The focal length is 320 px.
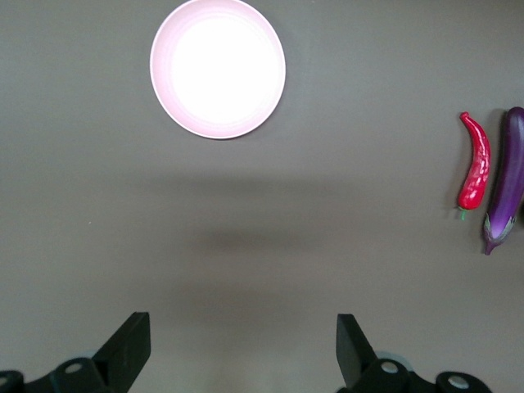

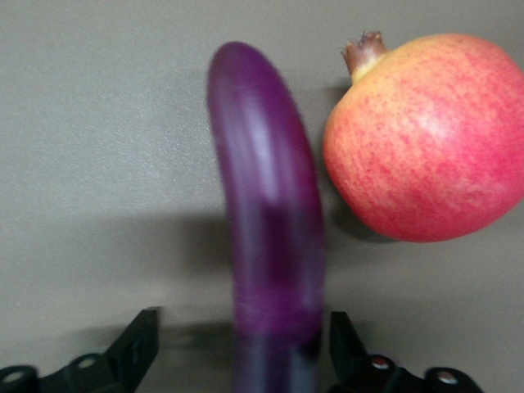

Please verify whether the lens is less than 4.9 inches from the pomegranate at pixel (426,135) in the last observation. Yes
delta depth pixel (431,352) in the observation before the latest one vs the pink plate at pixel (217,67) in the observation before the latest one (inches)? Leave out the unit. 5.2
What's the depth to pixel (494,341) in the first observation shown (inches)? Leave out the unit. 24.1
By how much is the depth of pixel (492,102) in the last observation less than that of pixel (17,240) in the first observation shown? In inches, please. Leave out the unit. 17.9
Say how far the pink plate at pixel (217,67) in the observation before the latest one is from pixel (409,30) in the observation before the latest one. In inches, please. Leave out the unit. 11.8
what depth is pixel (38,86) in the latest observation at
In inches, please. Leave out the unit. 5.5
